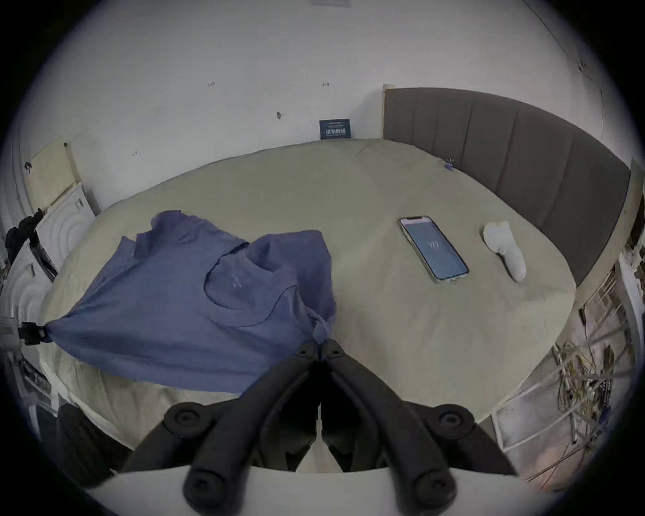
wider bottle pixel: no wider bottle in view
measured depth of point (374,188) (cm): 41.9
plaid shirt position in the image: not in the image
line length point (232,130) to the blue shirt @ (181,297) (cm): 103.2
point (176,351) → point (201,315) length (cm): 5.6
